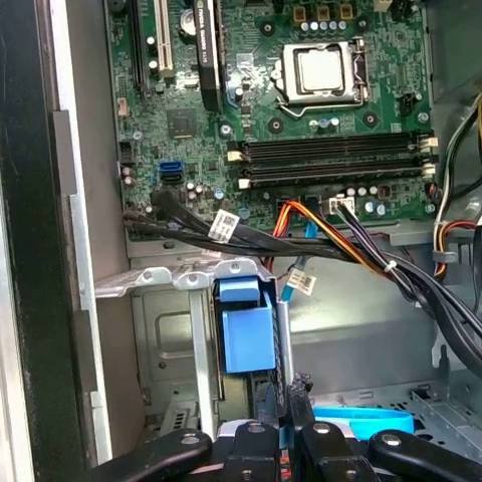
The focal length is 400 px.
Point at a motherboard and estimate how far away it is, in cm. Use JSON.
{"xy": [255, 104], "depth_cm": 30.5}
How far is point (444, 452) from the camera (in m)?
0.10
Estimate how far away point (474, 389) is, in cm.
29.8
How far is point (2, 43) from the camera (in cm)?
14.1
